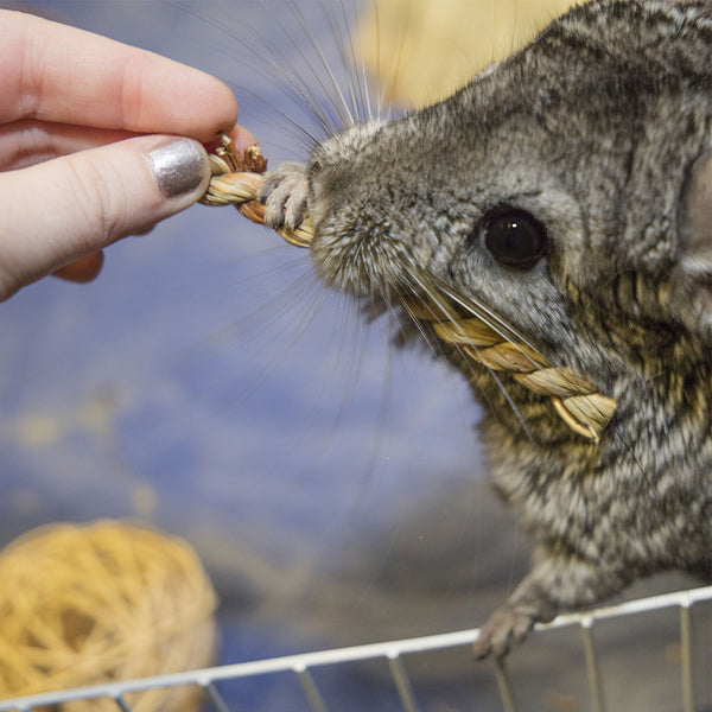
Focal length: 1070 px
Input: Am I right that the braided seagrass chew toy at (x=444, y=322) is closer to the camera than pixel (x=256, y=63), or not?
Output: yes
Input: Compare the depth of pixel (x=150, y=341) and pixel (x=517, y=274); which is closer to the camera?
Output: pixel (x=517, y=274)
Input: Tell me the distance from the camera to pixel (x=674, y=274). I need it in millimeters. A rough figure will do. Just the number.
Output: 164
Input: Estimate the true distance between pixel (x=256, y=63) and the braided seagrass chew toy at (x=444, y=322). I need it in millimeters. A rough figure will do. Just the number.
Output: 94
